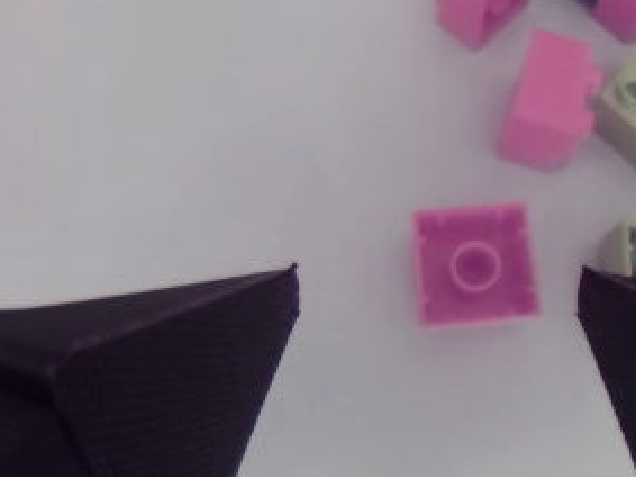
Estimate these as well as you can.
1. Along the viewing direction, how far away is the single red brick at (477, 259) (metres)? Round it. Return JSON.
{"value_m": 0.13}
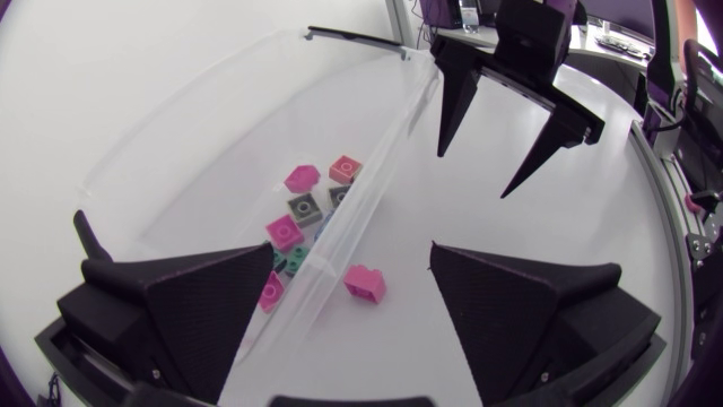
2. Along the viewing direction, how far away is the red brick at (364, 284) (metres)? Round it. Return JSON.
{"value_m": 0.21}
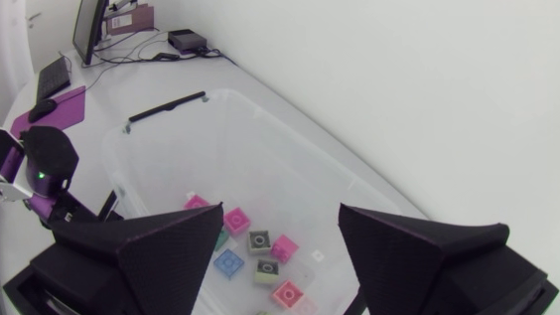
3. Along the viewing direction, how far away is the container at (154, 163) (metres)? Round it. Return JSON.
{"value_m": 0.28}
